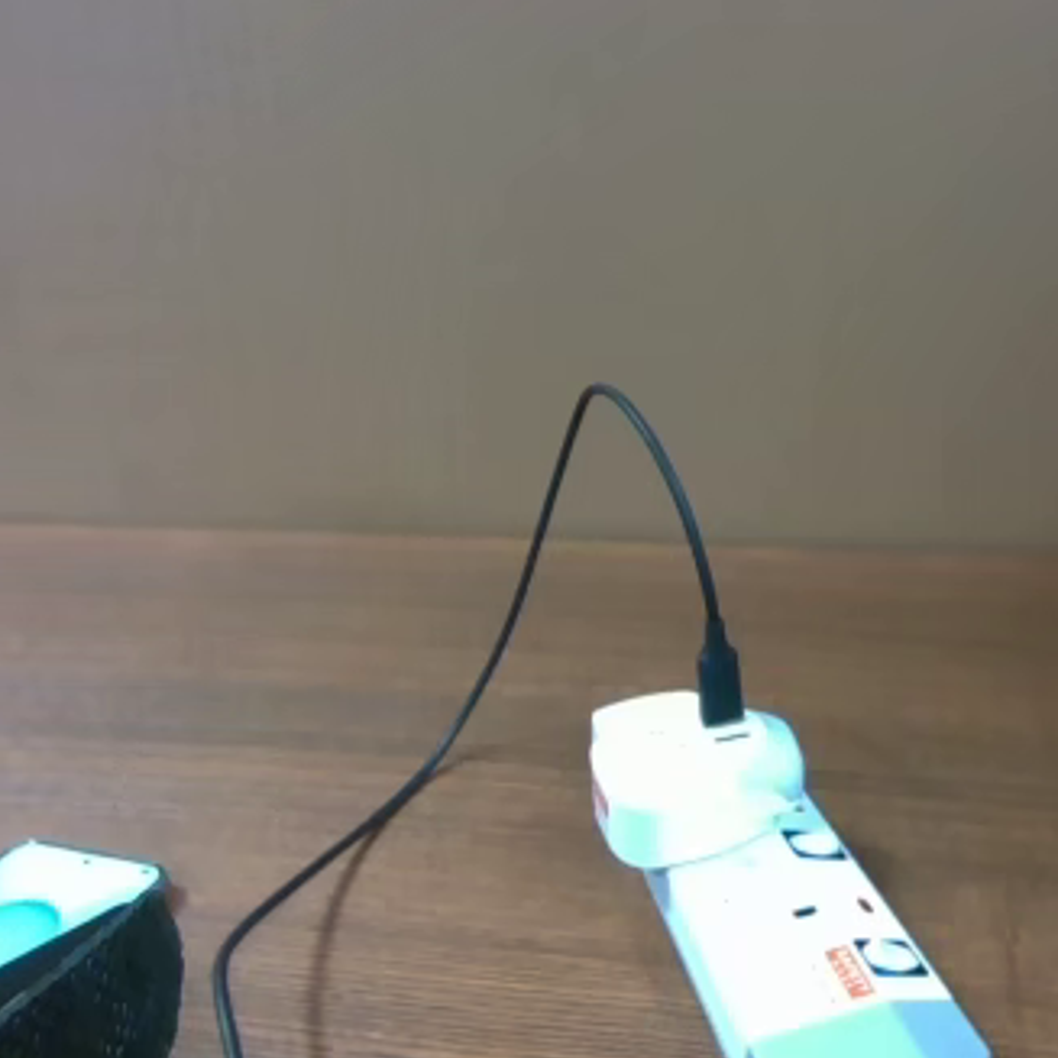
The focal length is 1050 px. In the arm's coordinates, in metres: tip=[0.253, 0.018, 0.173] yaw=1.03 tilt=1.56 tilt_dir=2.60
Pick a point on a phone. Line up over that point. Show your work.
Phone: pixel (24, 910)
Going straight down, the gripper lands: below the image
Offset right in the image ≈ -0.228 m
Offset up in the image ≈ 0.198 m
Image right, in the arm's axes = (cos(yaw), sin(yaw)) = (cos(1.03), sin(1.03)) = (0.515, 0.857)
Image up, in the arm's axes = (-sin(yaw), cos(yaw)) = (-0.857, 0.515)
Move = offset right · image right + offset up · image up = -0.228 · (0.515, 0.857) + 0.198 · (-0.857, 0.515) = (-0.287, -0.093) m
New position = tip + move = (0.253, 0.018) + (-0.287, -0.093) = (-0.034, -0.075) m
Length of the move = √((-0.287)² + (-0.093)²) = 0.302 m
Lined up to begin with (within 0.02 m)? 0.302 ≥ 0.02, so no
